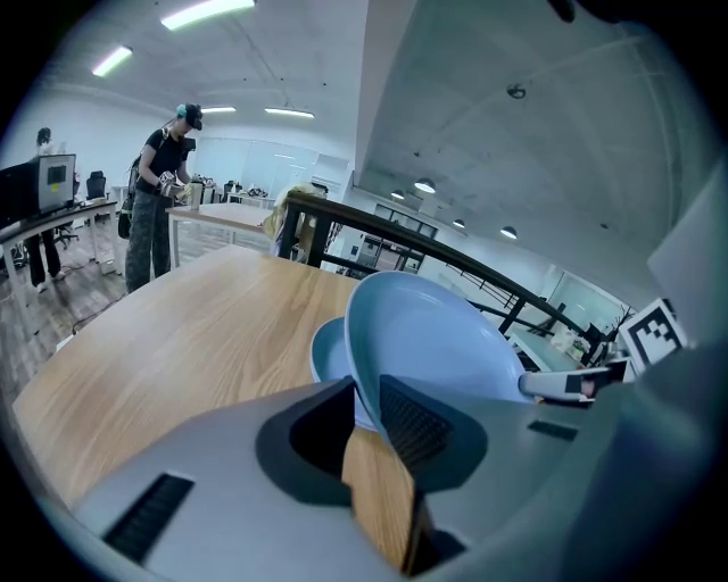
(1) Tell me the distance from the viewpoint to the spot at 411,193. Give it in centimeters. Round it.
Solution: Looks like 577 centimeters.
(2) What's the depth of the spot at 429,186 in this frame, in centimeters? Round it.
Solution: That's 331 centimeters.
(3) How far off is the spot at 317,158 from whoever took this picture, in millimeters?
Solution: 3800 millimeters or so.
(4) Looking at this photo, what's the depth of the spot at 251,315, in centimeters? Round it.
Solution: 31 centimeters from the camera.
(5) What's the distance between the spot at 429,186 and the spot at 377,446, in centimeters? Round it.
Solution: About 428 centimeters, straight-line.
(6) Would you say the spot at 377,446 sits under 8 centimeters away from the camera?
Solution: No
